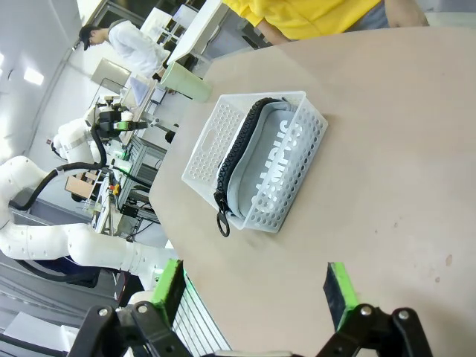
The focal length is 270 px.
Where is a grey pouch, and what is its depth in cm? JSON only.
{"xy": [243, 165], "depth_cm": 39.2}
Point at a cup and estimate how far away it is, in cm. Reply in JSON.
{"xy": [177, 78], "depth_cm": 79.6}
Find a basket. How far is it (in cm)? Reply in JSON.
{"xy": [298, 140], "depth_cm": 37.4}
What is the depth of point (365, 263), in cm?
27.8
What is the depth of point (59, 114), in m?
3.749
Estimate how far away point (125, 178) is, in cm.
202.1
